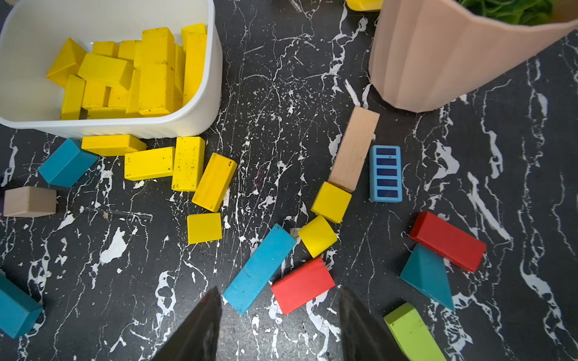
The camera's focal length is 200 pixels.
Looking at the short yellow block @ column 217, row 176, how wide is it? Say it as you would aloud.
thirty-two millimetres

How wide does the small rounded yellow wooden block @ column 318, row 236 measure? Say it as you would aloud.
thirty-one millimetres

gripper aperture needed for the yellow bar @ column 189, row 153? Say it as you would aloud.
thirty-four millimetres

